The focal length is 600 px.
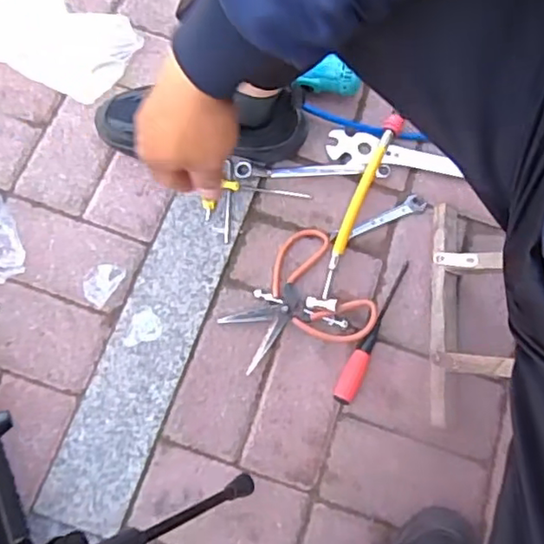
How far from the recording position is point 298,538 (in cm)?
76.0

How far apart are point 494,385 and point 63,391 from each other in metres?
0.532

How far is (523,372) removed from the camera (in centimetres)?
47.7

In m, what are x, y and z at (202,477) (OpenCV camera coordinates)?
(-0.078, 0.232, 0.759)

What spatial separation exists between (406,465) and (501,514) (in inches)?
13.81

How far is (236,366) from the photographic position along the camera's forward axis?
2.567 ft

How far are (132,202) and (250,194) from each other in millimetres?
156

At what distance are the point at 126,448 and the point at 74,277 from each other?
8.40 inches

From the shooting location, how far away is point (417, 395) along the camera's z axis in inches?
31.06

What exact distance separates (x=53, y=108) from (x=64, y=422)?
40.1cm

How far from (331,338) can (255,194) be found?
0.217 metres

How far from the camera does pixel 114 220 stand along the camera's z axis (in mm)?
801

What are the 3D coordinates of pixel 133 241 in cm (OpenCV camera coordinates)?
(-17.7, -4.4, 80.1)

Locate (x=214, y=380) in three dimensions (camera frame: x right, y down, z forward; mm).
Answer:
(-68, 127, 779)

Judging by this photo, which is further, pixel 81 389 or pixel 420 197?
pixel 420 197

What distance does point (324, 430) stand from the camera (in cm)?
78.3

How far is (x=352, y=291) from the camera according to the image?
2.678ft

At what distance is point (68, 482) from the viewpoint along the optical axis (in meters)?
0.747

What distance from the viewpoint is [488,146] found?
45.9cm
